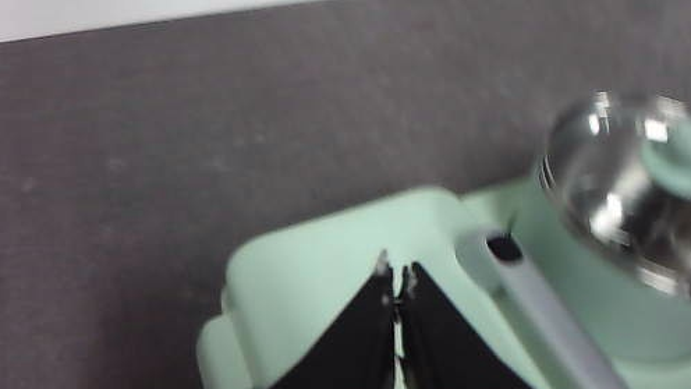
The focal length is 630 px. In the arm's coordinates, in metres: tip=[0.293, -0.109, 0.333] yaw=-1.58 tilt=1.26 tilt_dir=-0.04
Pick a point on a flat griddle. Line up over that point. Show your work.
Flat griddle: pixel (347, 278)
Where the gripper would land: below the image
Offset right in the image ≈ -0.013 m
Offset up in the image ≈ 0.163 m
Image right, in the arm's axes = (cos(yaw), sin(yaw)) = (cos(-1.58), sin(-1.58)) = (-0.009, -1.000)
Image up, in the arm's axes = (-sin(yaw), cos(yaw)) = (1.000, -0.009)
Move = offset right × image right + offset up × image up = -0.013 × (-0.009, -1.000) + 0.163 × (1.000, -0.009) = (0.163, 0.012) m
New position = tip + move = (0.293, -0.109) + (0.163, 0.012) = (0.456, -0.097) m
Length of the move = √(0.163² + 0.012²) = 0.163 m
Lined up to begin with (within 0.02 m)? 0.163 ≥ 0.02, so no
